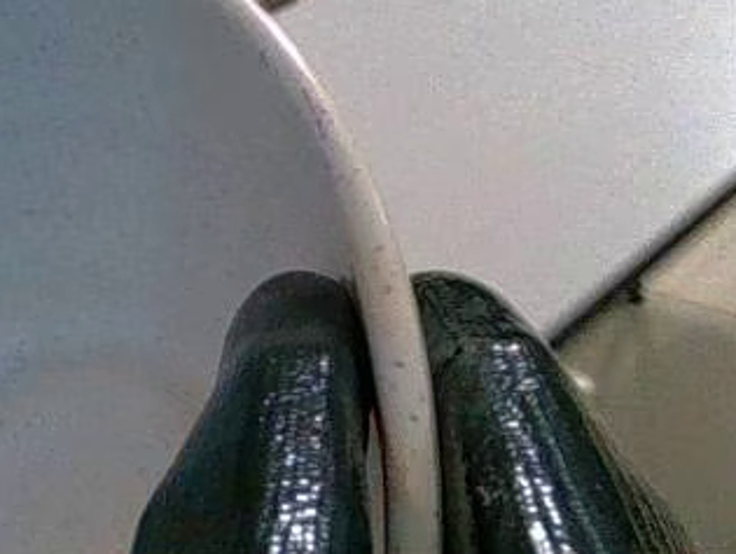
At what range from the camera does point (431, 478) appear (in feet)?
0.230

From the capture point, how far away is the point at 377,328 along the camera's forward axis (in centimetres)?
7.6

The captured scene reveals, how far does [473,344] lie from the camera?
0.247 ft

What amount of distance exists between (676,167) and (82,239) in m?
0.378

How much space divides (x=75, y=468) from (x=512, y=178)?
39.0 cm

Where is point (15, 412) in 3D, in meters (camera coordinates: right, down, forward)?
(-0.057, 0.022, 0.151)

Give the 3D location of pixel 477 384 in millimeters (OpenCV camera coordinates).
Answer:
(8, 8, 72)

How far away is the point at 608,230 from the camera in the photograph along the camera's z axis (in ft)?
1.434

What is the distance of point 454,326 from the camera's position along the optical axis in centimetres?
7.8

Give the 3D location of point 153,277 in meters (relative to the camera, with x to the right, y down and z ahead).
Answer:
(-0.032, 0.000, 0.139)

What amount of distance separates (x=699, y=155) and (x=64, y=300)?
38.7 cm

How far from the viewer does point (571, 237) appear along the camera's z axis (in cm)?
44.0

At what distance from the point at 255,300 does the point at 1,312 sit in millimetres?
88

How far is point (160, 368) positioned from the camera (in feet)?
0.457

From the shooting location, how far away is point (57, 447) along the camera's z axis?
0.476 feet

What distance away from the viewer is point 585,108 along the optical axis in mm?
549

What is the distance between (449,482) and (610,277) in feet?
1.137
